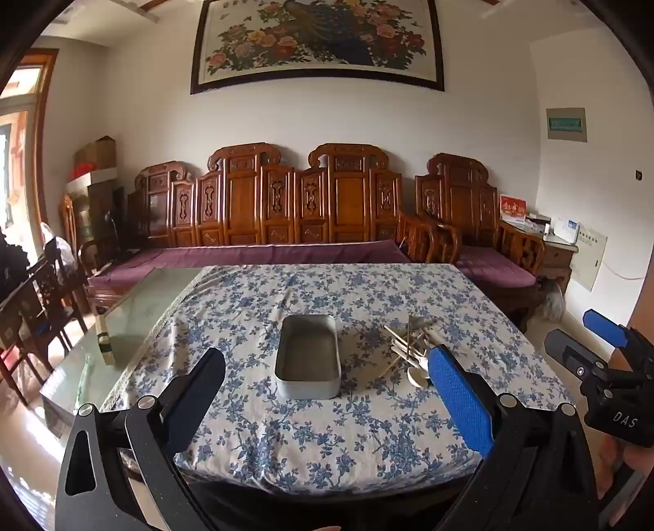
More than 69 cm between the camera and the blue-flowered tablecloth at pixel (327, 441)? no
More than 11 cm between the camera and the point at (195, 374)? no
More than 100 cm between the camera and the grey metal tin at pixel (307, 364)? no
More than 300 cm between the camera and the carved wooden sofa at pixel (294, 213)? no
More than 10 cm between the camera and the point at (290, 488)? yes
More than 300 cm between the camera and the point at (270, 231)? no
